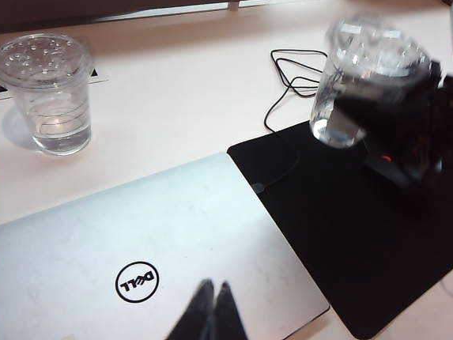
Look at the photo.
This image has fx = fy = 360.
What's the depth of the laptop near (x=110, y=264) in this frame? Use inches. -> About 14.1 inches from the camera.
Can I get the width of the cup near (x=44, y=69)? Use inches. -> I'd say 3.5 inches.
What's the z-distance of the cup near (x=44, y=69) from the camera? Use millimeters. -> Somewhere near 372 millimeters.
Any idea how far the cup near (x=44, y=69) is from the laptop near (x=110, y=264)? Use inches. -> I'd say 8.3 inches.
